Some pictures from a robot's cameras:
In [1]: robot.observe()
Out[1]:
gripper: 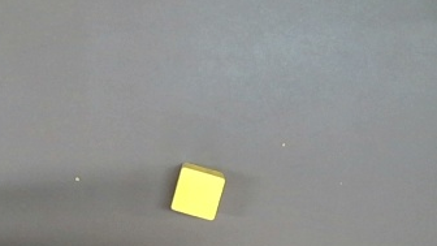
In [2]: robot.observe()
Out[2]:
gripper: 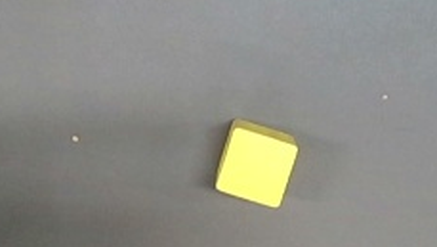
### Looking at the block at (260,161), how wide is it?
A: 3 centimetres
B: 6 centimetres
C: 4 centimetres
B: 6 centimetres

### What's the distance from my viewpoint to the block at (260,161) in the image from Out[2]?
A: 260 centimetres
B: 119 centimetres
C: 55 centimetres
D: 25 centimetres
C: 55 centimetres

